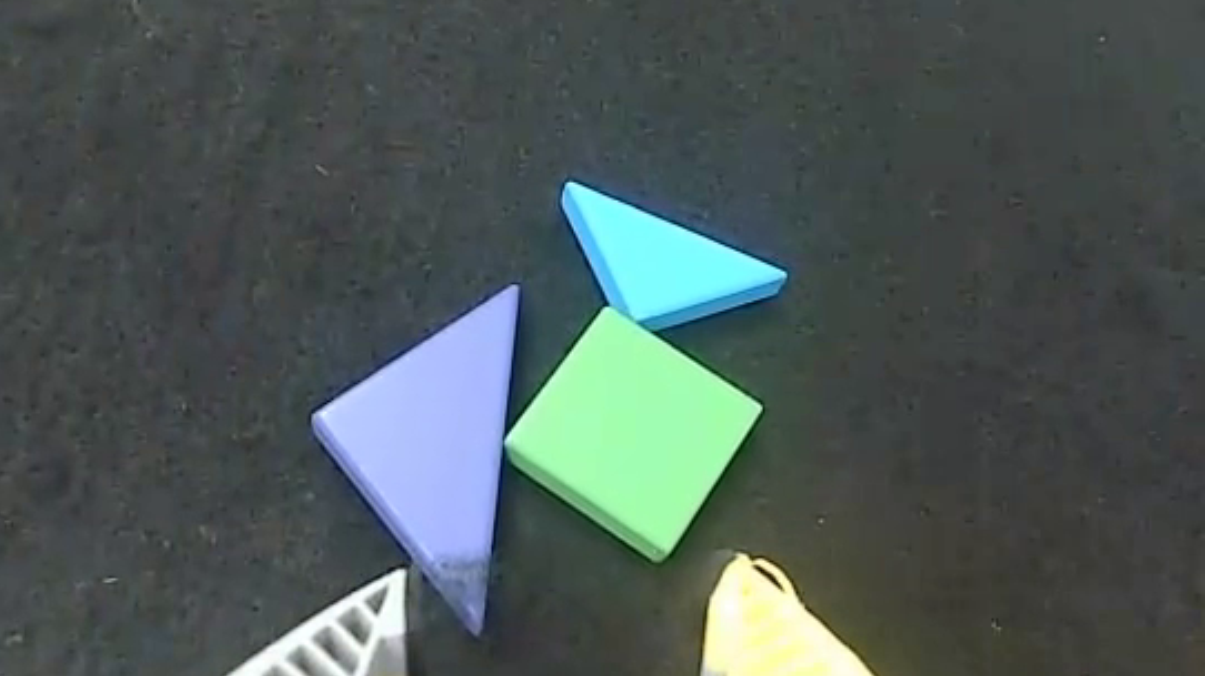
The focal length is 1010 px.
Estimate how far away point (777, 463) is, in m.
0.19
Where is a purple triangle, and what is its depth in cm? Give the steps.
Location: (434, 441)
Edges: (320, 441), (502, 461)
Apparent span = sqrt((502 - 320)^2 + (461 - 441)^2) = 183 px
True span ≈ 3.2 cm
Distance from the camera = focal length * true span / apparent span = 1010 * 3.2 / 183 = 17.7 cm
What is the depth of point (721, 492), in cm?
18.7
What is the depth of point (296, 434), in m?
0.18
